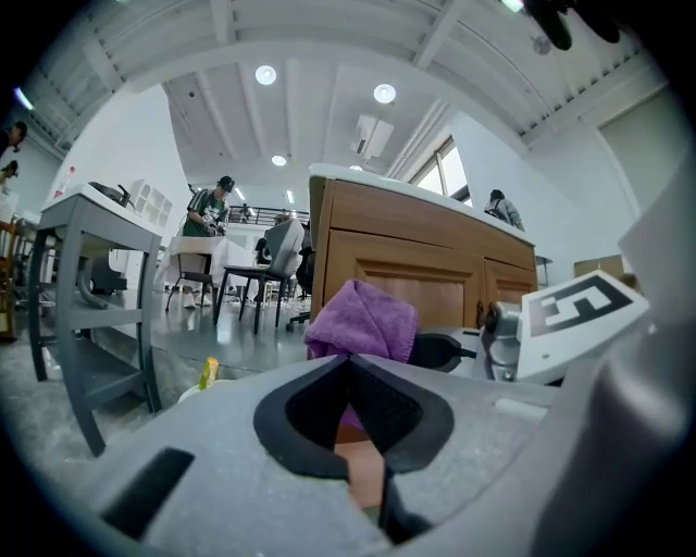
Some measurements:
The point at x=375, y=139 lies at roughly 4.2m from the camera.
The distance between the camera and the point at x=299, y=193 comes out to 6.1m.
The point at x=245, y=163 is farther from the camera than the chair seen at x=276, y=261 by 3.8m.
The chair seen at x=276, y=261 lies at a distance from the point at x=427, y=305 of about 1.0m.
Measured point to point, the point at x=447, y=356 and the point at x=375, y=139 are 6.0m apart.
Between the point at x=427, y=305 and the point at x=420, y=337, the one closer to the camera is the point at x=420, y=337.
